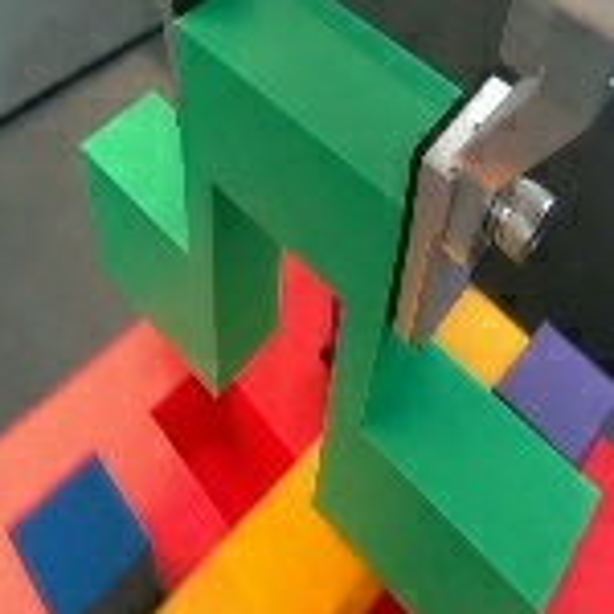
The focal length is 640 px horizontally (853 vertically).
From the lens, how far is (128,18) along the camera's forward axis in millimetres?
475

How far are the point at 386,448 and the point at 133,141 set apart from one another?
0.108m

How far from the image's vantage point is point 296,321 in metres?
0.287

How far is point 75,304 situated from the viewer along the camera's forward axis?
0.355 metres

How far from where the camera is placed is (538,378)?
0.689ft

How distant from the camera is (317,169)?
0.126 metres

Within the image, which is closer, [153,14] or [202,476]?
[202,476]

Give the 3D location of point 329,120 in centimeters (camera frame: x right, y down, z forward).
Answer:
(0.4, -2.7, 12.5)

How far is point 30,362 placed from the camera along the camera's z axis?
13.15 inches

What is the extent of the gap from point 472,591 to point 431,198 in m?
0.080

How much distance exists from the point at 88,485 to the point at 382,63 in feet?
0.395

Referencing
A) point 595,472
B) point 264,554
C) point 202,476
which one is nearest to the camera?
point 264,554

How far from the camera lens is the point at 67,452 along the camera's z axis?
24.9cm

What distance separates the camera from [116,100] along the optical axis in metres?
0.446

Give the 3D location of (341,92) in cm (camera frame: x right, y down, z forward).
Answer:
(0.7, -3.2, 13.0)

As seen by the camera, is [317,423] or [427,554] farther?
[317,423]

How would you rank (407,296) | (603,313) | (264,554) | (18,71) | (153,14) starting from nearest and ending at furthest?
(407,296)
(264,554)
(603,313)
(18,71)
(153,14)

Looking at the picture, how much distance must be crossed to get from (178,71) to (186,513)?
5.40 inches

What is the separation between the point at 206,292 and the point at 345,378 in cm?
5.1

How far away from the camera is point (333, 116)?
12.5cm

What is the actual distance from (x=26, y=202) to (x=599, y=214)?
328 millimetres

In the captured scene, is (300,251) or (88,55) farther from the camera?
(88,55)

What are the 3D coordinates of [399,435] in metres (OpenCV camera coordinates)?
(0.022, 0.024, 0.157)
